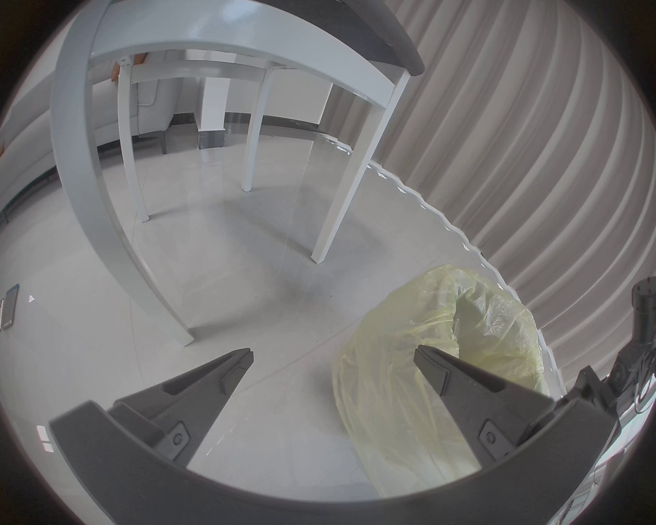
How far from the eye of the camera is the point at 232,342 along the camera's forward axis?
0.883 ft

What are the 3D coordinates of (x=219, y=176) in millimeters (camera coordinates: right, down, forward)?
(-413, -331, 566)

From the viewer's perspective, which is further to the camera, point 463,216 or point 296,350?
point 463,216

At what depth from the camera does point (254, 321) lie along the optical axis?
30.7 cm

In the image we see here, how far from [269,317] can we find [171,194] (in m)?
0.520

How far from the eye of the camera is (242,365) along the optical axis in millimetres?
85

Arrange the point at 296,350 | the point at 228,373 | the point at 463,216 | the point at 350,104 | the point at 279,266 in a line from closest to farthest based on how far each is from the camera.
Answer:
1. the point at 228,373
2. the point at 296,350
3. the point at 279,266
4. the point at 463,216
5. the point at 350,104

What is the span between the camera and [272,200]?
1.866ft

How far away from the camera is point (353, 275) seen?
1.531 ft

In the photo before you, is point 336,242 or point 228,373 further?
point 336,242

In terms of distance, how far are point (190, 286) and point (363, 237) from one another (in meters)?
0.514

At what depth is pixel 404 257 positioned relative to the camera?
1.991 feet

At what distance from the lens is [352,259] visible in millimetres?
504

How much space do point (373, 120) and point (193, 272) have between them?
0.439 m

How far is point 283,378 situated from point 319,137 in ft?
6.170

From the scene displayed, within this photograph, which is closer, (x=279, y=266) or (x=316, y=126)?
(x=279, y=266)

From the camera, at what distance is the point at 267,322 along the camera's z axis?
0.315 meters

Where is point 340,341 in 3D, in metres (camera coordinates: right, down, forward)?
(0.026, 0.157, 0.340)

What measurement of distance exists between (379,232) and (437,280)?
1.734 ft

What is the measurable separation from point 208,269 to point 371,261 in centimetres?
43.3

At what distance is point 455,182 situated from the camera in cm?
95.0

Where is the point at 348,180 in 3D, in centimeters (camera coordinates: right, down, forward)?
(3.8, -15.1, 30.2)

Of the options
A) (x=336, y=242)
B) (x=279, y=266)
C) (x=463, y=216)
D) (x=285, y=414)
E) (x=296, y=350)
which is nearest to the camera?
(x=285, y=414)
